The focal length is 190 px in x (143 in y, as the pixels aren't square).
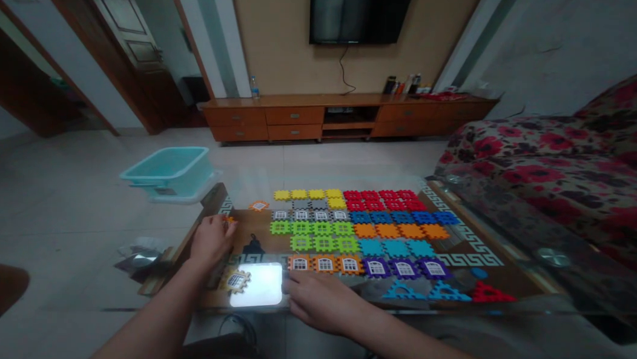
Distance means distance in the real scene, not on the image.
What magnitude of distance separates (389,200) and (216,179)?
24.94 inches

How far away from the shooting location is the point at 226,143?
74.69 inches

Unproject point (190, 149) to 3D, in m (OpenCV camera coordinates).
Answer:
(-0.459, -0.142, 0.641)

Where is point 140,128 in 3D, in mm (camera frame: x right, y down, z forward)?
(-2130, -813, 2095)

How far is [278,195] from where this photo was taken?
1.980ft

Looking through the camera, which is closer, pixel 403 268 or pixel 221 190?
pixel 403 268

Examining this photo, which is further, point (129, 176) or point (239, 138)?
point (239, 138)

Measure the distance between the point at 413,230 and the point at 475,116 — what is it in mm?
2045

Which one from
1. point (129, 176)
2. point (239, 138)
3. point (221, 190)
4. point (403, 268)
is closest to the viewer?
point (403, 268)

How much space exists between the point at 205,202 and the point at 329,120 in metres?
1.72

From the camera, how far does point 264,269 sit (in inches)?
34.14

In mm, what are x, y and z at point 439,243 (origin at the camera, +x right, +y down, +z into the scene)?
(495, 348, 804)

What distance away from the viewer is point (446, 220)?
1.781 feet

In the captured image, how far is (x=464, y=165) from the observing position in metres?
1.13

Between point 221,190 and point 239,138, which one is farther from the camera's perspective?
point 239,138

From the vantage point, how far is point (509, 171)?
0.92 meters

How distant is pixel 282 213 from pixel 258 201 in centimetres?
11.1

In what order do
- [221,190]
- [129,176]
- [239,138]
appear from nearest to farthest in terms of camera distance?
[129,176]
[221,190]
[239,138]

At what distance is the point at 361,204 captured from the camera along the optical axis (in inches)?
23.12

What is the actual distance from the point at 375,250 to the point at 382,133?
1.87 meters

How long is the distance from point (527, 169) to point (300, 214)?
98.5 cm

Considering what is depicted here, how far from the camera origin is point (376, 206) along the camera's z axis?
1.920ft

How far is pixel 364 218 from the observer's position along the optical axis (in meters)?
0.53
